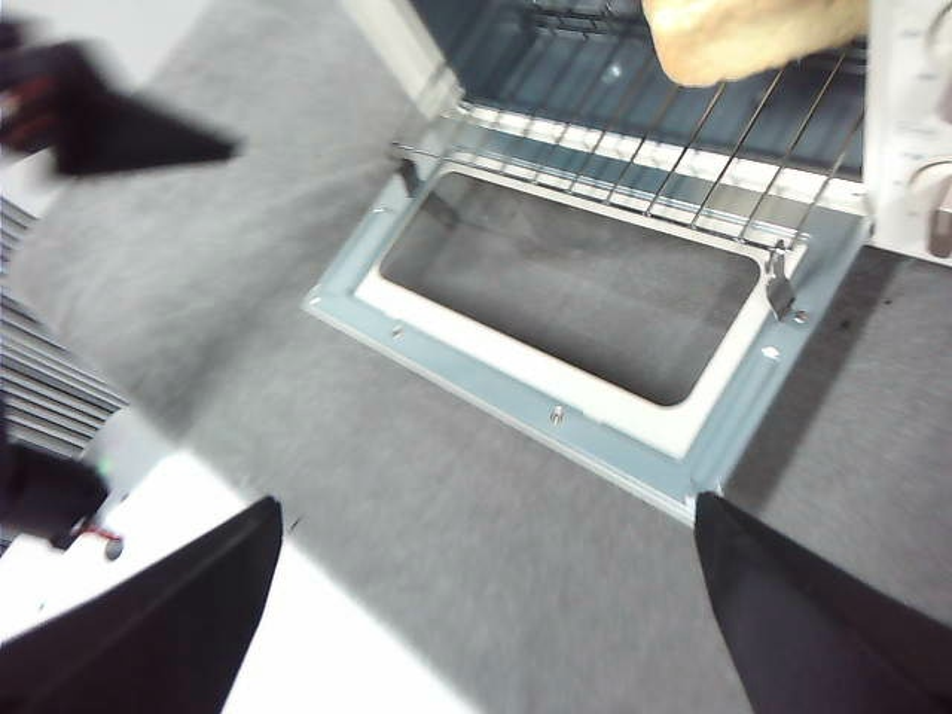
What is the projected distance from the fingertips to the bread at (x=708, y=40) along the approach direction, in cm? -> about 20.7 cm
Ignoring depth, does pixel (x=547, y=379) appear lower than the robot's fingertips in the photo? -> no
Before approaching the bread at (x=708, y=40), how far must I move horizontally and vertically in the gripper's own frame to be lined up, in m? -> 0.092 m right; 0.093 m up
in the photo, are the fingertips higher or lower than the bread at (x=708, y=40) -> lower
